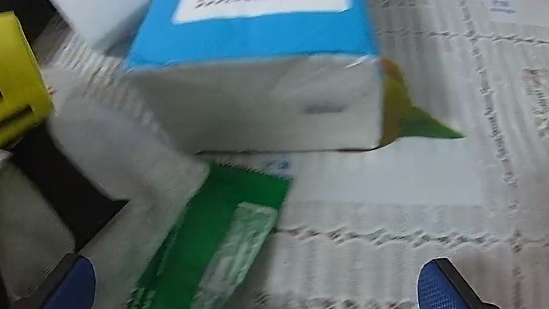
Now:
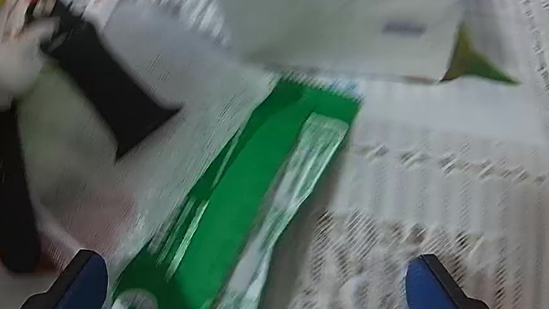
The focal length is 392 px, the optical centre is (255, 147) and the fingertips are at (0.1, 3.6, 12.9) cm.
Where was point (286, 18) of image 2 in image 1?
[209, 112]
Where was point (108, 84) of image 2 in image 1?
[61, 184]
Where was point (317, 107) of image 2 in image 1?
[246, 196]
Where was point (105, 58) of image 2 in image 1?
[57, 156]
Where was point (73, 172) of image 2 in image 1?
[40, 265]
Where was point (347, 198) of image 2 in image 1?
[279, 279]
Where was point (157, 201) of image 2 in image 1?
[113, 289]
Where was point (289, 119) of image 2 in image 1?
[221, 209]
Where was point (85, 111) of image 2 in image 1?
[44, 209]
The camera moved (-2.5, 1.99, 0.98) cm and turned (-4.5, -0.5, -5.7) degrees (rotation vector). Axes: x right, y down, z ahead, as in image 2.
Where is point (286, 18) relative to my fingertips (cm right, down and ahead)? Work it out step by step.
Same point in image 1: (209, 112)
Lens distortion: small
Corrected for the turn = (209, 112) rotated by (4.5, 0.5, 5.7) degrees = (217, 76)
Shift in x = 217 - 286 = -69 px
Pixels from centre = 217 - 255 = -38 px
Depth = (focal length × move right - pixels from centre × move ahead) / shift = (392 × (-2.5) - (-38) × 0.98) / (-69) = (-980 - (-37.24)) / (-69) = -942.76 / (-69) = 13.7 cm
Right of the camera ≈ 1.1 cm
Down from the camera ≈ -4.7 cm
Offset = (right, down, depth) - fingertips = (1.1, -4.7, 13.7) - (0.1, 3.6, 12.9) = (1.0, -8.3, 0.8) cm
Is that point where the fingertips would close? no
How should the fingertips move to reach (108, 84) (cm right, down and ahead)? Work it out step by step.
Same point in image 1: (61, 184)
Lens distortion: too large to triangulate
Estimated depth ≈ 14.8 cm
Right of the camera ≈ -5.9 cm
Down from the camera ≈ -2.5 cm
Offset = (right, down, depth) - fingertips = (-5.9, -2.5, 14.8) - (0.1, 3.6, 12.9) = (-6.0, -6.1, 1.9) cm
Is that point where the fingertips would close? no
